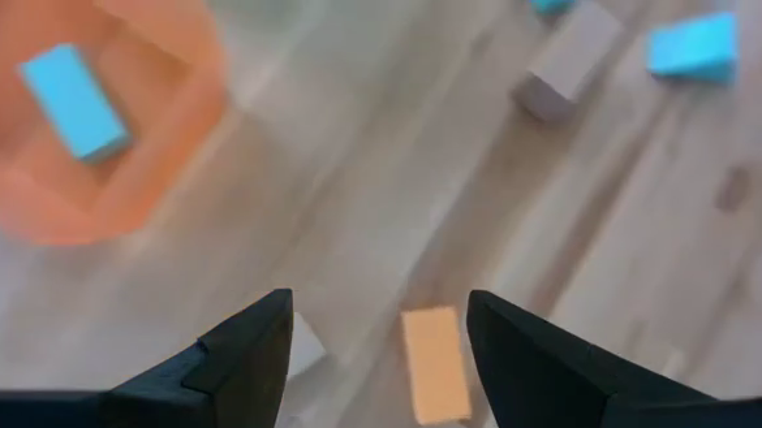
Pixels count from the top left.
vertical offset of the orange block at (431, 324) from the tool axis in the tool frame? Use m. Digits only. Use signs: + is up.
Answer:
-0.070
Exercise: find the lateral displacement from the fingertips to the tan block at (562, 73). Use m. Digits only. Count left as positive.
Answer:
-0.110
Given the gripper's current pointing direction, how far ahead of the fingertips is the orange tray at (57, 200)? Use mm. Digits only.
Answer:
130
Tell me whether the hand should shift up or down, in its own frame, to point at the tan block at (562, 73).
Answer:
up
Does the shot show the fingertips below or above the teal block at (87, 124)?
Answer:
Below
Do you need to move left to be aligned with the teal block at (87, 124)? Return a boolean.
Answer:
True
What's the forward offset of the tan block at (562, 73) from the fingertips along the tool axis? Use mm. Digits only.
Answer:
159
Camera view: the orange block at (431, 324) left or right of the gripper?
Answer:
right
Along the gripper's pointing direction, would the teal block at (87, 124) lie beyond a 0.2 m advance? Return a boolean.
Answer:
False
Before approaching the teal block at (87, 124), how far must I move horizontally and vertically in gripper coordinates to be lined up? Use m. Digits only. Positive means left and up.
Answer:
0.151, 0.036
